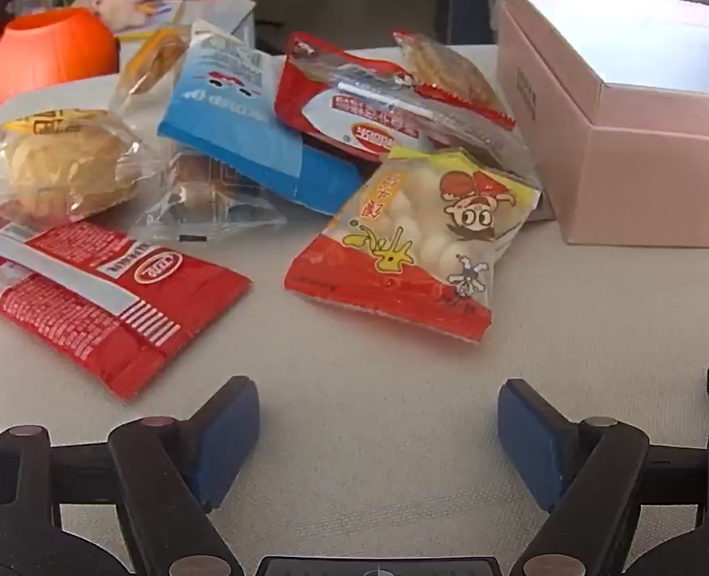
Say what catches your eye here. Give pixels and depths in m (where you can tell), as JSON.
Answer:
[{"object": "blue packet", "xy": [246, 123], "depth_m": 0.223}, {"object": "open pink box", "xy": [696, 139], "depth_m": 0.190}, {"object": "clear-wrapped pastry", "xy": [62, 167]}, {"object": "flat red packet", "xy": [86, 296], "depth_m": 0.185}, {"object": "orange pumpkin pot", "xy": [54, 51], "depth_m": 0.522}]

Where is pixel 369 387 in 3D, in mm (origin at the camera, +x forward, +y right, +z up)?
(173, 4, -29)

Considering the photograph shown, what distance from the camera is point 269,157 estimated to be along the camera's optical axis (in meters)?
0.221

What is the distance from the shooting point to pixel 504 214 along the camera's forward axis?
0.202m

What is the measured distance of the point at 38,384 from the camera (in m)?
0.171

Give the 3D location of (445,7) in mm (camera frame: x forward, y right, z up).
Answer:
(1927, 314, 978)

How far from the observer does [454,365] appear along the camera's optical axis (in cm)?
17.9

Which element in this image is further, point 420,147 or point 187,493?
point 420,147

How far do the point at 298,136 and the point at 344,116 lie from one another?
0.028 m

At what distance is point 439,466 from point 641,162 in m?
0.133

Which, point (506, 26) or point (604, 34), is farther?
point (604, 34)

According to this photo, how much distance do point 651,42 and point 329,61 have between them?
250mm

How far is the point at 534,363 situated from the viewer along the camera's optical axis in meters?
0.178

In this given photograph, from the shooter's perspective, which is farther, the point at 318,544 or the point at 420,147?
the point at 420,147

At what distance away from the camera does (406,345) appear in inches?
7.35

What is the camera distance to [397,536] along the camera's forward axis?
0.136 metres

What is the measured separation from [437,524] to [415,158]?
13.6cm

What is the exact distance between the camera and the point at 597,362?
0.177 m
